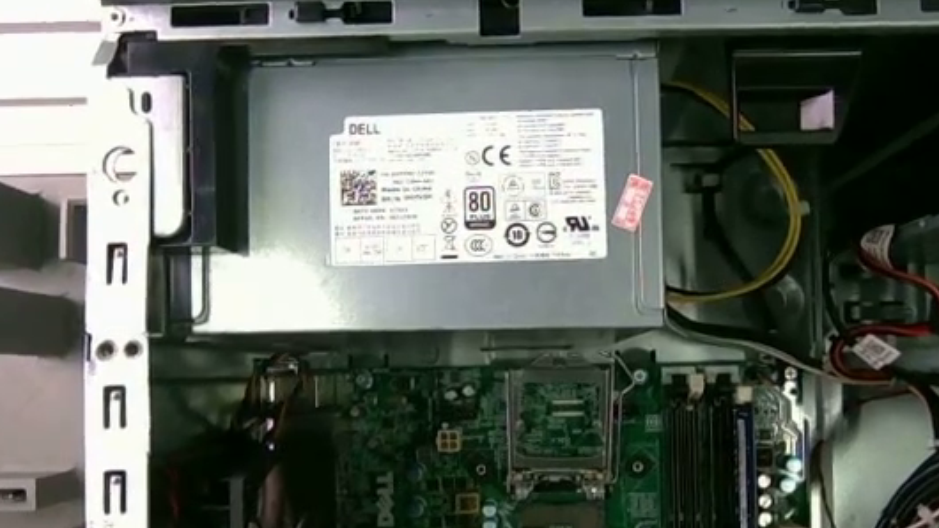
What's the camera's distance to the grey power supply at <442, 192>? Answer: 19.7 centimetres.
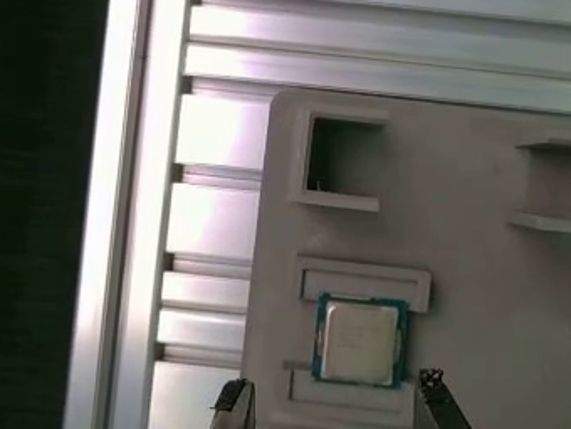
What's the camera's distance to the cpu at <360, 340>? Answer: 27.3 centimetres.
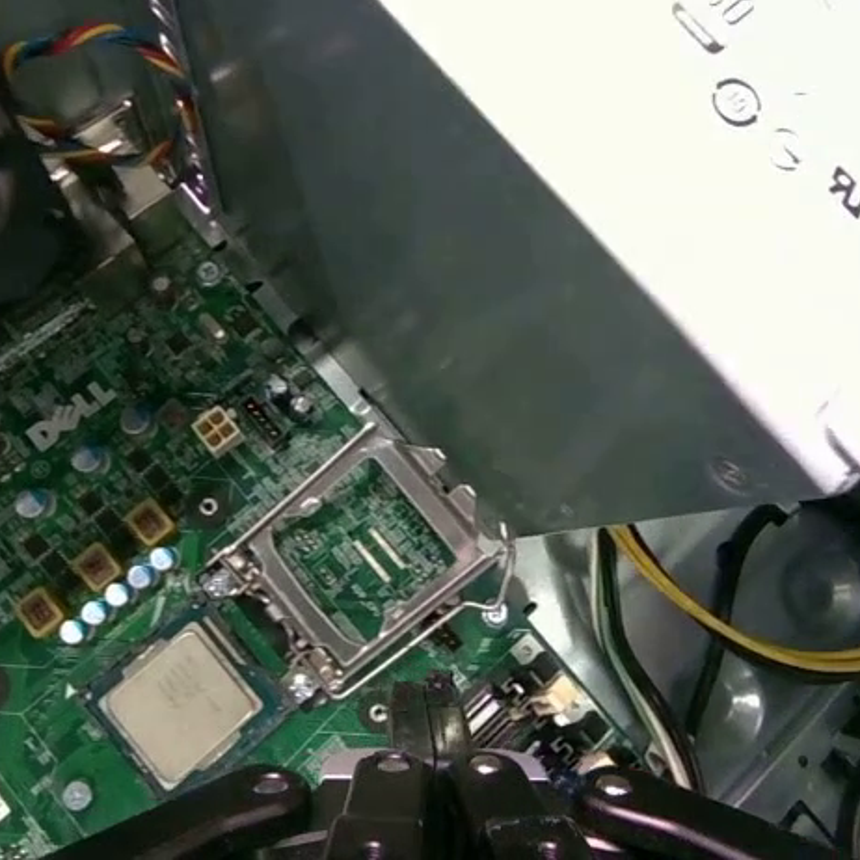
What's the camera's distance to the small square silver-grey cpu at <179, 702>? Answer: 19.5 centimetres.
